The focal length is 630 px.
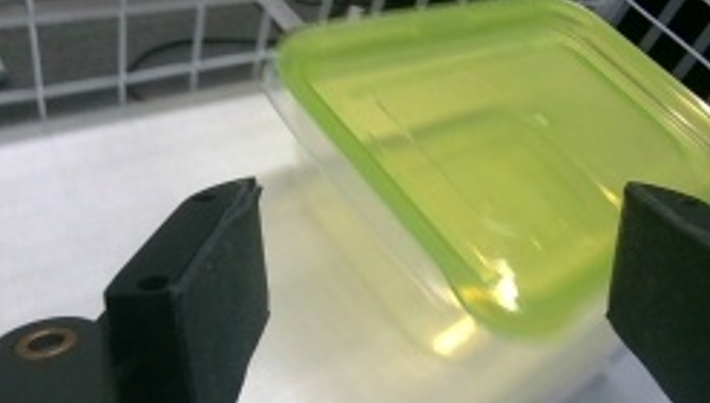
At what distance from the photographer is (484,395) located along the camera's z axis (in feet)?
0.587

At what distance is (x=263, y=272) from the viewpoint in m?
0.115

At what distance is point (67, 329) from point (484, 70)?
18.1 centimetres

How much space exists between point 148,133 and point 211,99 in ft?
0.097

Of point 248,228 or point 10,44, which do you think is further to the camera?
point 10,44

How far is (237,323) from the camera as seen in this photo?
0.316 feet

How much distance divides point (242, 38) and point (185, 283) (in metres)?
1.699

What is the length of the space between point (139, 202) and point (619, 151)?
0.526ft

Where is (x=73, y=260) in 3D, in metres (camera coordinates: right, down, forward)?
(-0.079, 0.017, 0.181)

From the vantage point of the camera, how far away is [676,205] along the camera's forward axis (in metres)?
0.095

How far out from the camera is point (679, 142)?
222 millimetres

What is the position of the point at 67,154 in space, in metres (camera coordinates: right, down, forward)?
(-0.089, -0.014, 0.202)

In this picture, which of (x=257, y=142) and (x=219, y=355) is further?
(x=257, y=142)

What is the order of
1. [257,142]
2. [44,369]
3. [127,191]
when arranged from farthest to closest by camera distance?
[257,142], [127,191], [44,369]

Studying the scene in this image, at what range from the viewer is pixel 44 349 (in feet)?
0.247

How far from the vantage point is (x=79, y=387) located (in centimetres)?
6.7

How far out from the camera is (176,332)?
0.250 ft
